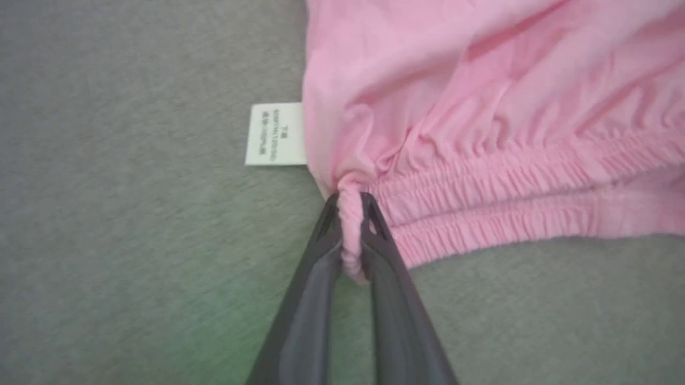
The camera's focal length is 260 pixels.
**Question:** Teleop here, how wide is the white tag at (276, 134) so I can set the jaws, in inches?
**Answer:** roughly 0.9 in

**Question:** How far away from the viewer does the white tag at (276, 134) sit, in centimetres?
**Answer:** 10.5 cm.

